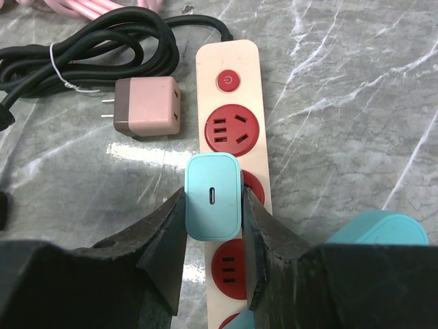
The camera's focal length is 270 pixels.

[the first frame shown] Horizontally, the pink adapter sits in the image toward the left.
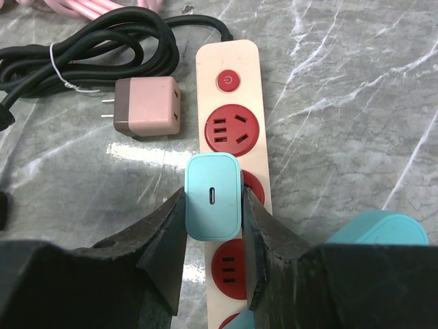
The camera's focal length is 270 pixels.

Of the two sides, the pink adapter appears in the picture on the left.
